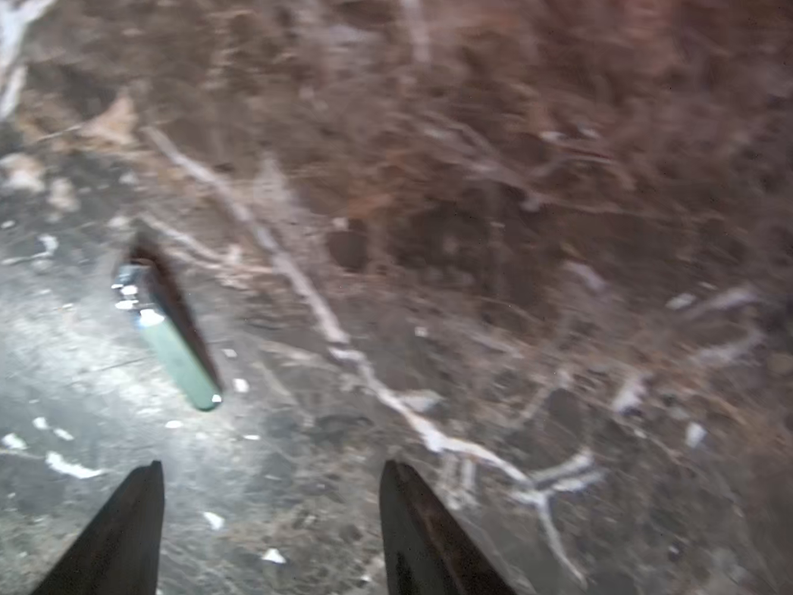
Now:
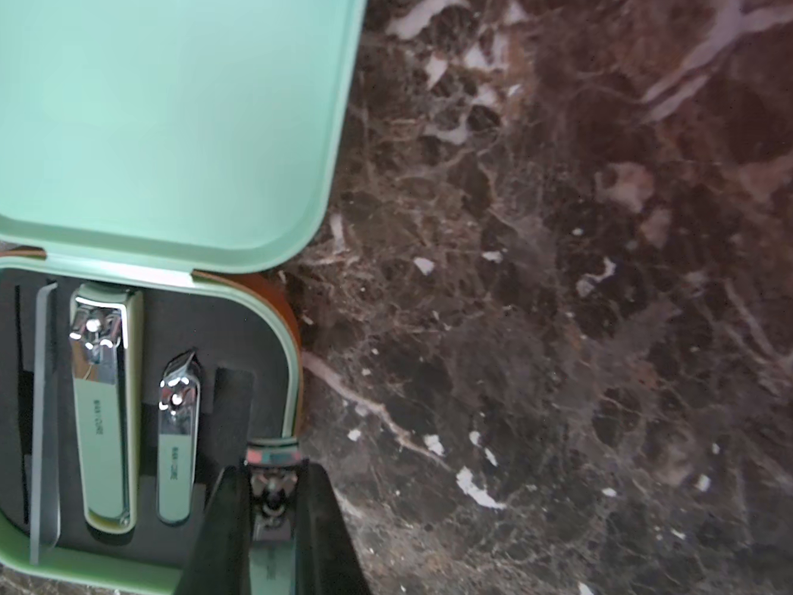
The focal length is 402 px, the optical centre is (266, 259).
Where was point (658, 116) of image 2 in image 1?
[7, 111]
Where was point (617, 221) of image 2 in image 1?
[31, 204]
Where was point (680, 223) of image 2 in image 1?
[79, 184]
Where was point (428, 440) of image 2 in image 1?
[6, 440]
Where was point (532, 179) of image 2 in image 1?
out of view
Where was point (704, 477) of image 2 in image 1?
[238, 380]
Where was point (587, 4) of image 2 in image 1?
out of view
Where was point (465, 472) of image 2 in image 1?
[52, 455]
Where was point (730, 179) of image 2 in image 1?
[92, 135]
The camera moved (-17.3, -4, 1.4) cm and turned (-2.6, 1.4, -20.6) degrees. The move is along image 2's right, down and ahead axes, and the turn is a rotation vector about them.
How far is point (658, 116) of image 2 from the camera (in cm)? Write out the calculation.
In image 1: (7, 111)
Lens distortion: small, but non-square pixels can throw off triangulation
Depth by eye ≈ 11.1 cm
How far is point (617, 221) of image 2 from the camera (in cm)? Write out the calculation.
In image 1: (31, 204)
Lens distortion: small
Corrected for the turn = (31, 204) rotated by (2.6, -1.4, 20.6) degrees = (54, 101)
Shift in x = 54 - 617 = -563 px
Pixels from centre = 54 - 266 = -212 px
Depth = (focal length * move right - pixels from centre * move ahead) / shift = (402 * (-17.3) - (-212) * 1.4) / (-563) = (-6954.6 - (-296.8)) / (-563) = -6657.8 / (-563) = 11.8 cm
